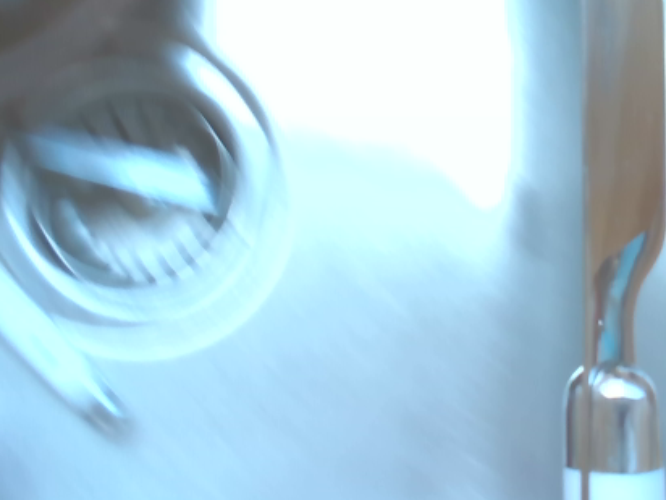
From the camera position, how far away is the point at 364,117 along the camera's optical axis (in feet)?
1.218

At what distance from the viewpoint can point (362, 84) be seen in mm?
373

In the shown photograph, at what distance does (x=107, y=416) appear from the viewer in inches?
14.12

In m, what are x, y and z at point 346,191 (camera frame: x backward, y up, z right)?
(-0.367, 0.022, 0.005)

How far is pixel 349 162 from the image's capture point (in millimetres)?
369

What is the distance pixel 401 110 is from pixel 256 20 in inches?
2.58

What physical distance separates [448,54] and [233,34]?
8.2cm

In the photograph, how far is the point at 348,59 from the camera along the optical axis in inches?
14.75

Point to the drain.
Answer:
(133, 217)

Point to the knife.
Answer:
(621, 196)

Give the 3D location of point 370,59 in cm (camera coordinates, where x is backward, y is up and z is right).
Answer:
(-37.4, 7.3, 1.5)

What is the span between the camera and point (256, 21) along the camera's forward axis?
377 millimetres

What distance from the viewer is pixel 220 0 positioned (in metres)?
0.378

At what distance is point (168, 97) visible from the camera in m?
0.374
